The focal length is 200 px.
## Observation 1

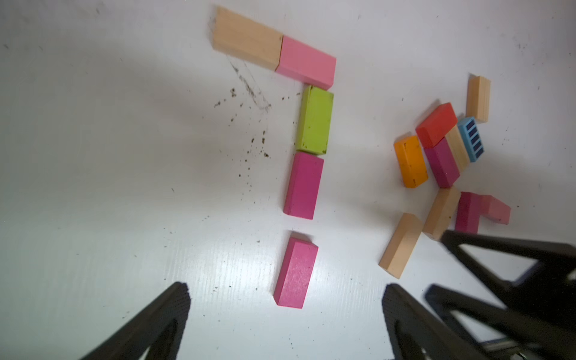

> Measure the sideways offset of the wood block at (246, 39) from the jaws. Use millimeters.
36 mm to the left, roughly.
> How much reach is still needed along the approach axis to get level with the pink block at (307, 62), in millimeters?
162 mm in the pointing direction.
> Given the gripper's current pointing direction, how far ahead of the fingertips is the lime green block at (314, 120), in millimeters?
Around 142 mm to go.
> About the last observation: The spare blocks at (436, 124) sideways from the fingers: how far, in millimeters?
196 mm to the right.
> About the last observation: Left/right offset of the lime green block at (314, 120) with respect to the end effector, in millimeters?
Looks like 27 mm to the right.
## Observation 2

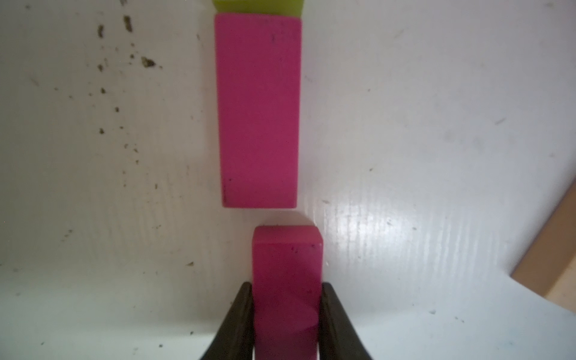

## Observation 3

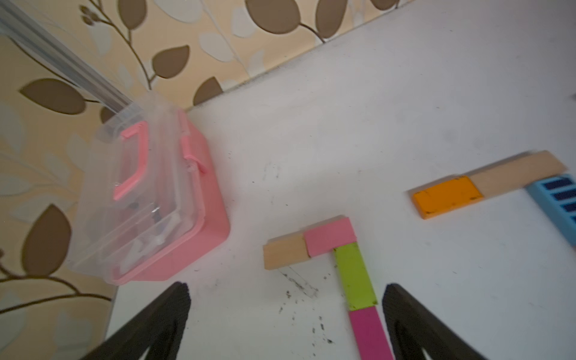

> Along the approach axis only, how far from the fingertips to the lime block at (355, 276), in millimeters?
Looks like 86 mm.
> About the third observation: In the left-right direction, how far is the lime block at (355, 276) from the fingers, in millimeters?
73 mm to the right to line up with the lime block at (355, 276).
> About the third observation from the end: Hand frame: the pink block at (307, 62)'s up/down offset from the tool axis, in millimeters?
The pink block at (307, 62) is 95 mm up.
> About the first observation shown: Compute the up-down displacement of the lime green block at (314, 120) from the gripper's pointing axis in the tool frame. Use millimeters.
I'd say 47 mm up.
